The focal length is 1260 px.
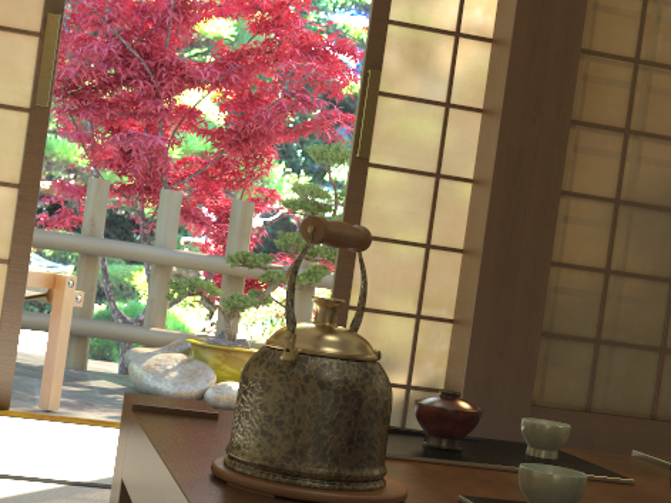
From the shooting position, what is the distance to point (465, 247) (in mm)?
4450

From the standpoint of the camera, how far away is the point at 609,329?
14.8ft

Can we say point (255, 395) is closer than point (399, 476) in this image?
Yes

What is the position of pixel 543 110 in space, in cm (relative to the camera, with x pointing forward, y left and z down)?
(433, -71, -48)

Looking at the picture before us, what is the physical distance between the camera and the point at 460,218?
4.48 m

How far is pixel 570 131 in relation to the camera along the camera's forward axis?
4457mm

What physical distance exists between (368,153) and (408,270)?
44 centimetres

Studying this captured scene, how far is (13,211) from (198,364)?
6.63ft

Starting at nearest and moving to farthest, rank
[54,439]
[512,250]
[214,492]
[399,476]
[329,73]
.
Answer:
[214,492], [399,476], [54,439], [512,250], [329,73]

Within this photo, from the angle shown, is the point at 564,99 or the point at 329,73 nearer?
the point at 564,99

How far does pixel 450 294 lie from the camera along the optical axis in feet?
14.7

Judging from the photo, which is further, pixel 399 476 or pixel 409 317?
pixel 409 317

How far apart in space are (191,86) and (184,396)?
2.45 m

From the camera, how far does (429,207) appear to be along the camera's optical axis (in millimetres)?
4450

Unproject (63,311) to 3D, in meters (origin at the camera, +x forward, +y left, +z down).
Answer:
(4.90, 1.06, 0.23)

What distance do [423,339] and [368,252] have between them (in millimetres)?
368

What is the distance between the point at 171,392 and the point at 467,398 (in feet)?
6.27

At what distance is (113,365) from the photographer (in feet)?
26.9

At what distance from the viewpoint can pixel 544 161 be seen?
4.34 meters

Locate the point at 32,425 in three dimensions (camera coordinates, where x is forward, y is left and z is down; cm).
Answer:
(378, 92, 52)

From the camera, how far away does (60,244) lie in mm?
6551

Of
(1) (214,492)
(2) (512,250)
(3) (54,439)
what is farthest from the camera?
(2) (512,250)

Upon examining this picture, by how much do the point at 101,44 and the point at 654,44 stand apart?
150 inches
